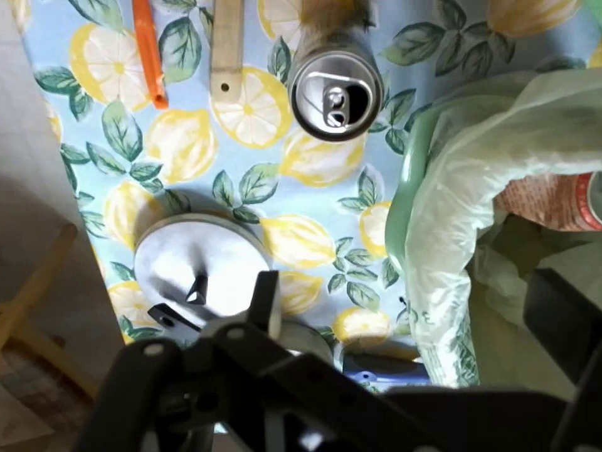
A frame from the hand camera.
Compute the depth of the round metal lid at x=191, y=251 in camera coordinates. I need it in inches.
Answer: Its depth is about 19.7 inches.
Do you think the pale green liner at x=445, y=251 or the spot at pixel x=163, y=343 is closer to the camera?
Answer: The spot at pixel x=163, y=343 is nearer.
Identify the one closer to the camera: the red-brown can at x=549, y=201 or the spot at pixel x=125, y=418.
Answer: It looks like the spot at pixel x=125, y=418 is nearer.
